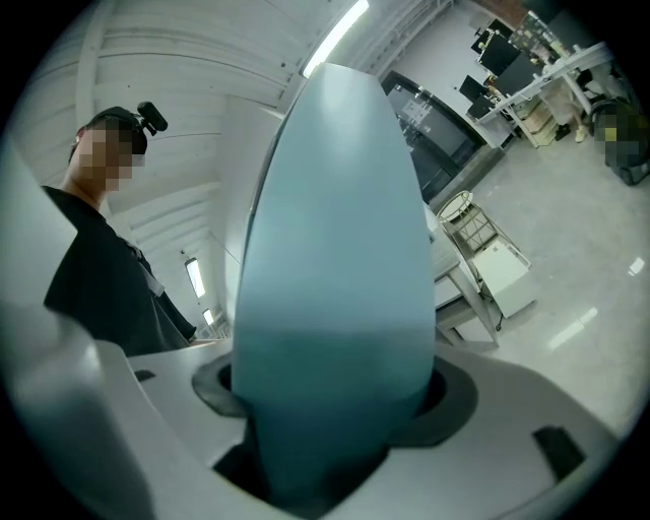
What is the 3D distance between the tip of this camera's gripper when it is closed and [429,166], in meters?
3.862

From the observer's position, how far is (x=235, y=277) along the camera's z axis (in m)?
2.587

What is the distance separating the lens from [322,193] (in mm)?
70

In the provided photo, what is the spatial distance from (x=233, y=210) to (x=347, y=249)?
2097mm

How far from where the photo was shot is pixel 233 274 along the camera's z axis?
256.9cm

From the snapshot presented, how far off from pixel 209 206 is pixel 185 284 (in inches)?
68.04

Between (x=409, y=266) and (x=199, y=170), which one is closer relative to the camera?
(x=409, y=266)

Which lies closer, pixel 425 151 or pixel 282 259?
pixel 282 259

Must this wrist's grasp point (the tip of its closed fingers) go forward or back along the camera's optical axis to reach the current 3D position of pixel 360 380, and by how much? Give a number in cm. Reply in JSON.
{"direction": "back", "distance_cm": 5.3}

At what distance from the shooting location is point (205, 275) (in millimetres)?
2849

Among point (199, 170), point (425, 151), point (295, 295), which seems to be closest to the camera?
point (295, 295)

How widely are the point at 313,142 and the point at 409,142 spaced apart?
3.809m

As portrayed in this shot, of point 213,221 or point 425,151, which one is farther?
point 425,151

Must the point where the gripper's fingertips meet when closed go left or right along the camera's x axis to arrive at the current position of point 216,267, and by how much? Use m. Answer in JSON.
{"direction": "left", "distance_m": 2.337}

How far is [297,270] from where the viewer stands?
0.199 ft

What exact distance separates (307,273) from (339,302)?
1.7 cm

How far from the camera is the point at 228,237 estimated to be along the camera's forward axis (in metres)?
2.030

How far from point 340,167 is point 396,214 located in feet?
0.127

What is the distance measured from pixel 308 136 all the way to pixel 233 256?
2619 mm

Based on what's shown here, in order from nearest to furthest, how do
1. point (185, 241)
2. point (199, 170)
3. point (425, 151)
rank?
point (199, 170) < point (185, 241) < point (425, 151)

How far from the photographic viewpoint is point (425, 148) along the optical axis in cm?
245.7

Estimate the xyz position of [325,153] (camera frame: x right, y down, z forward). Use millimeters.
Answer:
(-1, -59, 76)

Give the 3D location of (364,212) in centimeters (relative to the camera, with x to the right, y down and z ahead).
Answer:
(1.7, -2.2, 7.0)

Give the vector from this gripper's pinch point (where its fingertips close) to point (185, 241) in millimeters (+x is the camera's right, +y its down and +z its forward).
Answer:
(-2176, -327, 1740)

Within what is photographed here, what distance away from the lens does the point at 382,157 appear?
80mm

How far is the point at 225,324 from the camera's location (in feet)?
16.845

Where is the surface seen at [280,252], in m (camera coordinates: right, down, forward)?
(-0.019, -0.003, 0.062)
